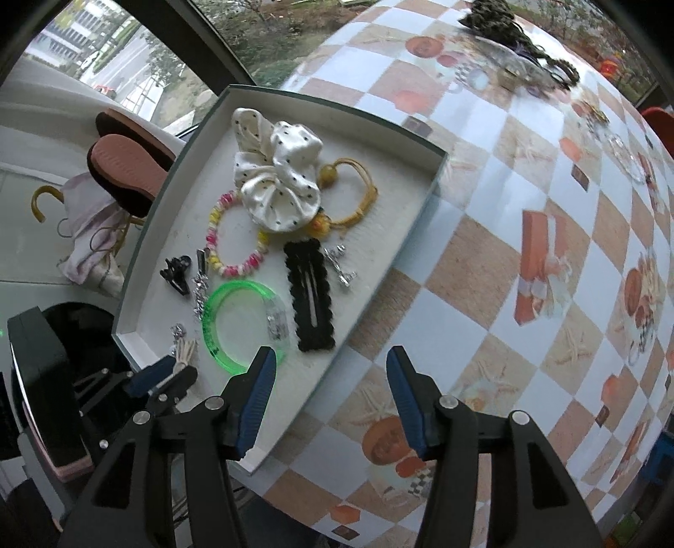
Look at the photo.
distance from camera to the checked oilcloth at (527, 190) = 16.1 centimetres
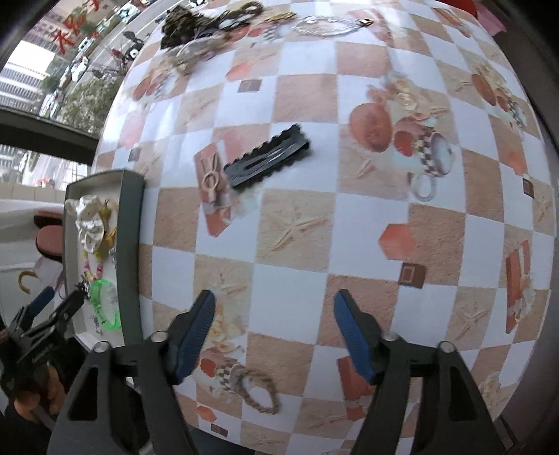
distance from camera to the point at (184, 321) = 8.2 centimetres
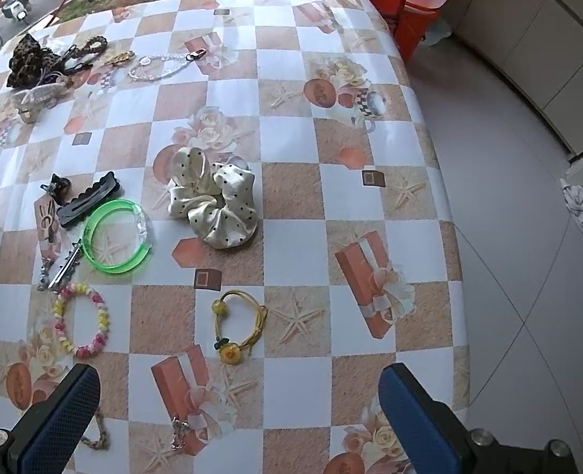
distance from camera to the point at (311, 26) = 44.8 centimetres
